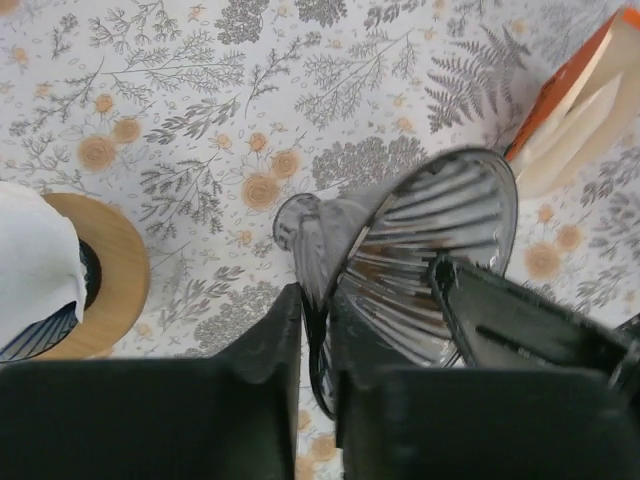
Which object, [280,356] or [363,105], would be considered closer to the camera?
[280,356]

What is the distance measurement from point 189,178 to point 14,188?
0.223 metres

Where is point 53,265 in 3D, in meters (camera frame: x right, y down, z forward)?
(-0.142, 0.012, 0.205)

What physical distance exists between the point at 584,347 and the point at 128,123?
0.450 m

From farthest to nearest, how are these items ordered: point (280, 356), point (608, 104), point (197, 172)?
point (197, 172), point (608, 104), point (280, 356)

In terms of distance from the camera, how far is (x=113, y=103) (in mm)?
424

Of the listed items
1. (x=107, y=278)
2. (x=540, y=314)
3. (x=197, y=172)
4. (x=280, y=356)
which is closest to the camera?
(x=280, y=356)

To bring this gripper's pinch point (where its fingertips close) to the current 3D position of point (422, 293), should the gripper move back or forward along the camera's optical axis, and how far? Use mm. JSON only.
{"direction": "forward", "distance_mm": 28}

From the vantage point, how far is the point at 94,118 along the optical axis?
42.2 centimetres

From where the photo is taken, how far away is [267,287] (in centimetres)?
42.1

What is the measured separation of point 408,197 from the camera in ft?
0.512

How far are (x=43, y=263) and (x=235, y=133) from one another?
26.5 centimetres

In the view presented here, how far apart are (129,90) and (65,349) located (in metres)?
0.291

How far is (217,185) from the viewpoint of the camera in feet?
1.393

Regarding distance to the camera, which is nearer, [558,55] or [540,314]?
[540,314]

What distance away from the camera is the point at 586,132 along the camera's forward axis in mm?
350

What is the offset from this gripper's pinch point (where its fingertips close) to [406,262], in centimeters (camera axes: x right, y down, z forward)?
(3.9, -1.1, 2.3)

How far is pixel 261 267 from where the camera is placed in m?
0.422

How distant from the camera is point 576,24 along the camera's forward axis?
460 mm

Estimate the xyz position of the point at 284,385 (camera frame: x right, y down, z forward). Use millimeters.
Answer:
(-7, 28, 77)

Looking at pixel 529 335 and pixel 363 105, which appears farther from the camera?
pixel 363 105

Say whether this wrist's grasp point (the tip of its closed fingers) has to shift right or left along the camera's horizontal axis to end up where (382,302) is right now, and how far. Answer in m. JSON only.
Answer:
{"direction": "right", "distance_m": 0.029}

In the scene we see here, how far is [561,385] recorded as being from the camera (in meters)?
0.033

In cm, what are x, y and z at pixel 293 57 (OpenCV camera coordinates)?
(-3.2, -21.0, 43.8)

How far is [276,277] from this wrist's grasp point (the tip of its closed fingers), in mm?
277

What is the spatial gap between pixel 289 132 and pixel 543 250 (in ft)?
1.038

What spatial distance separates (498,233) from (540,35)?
0.418 meters
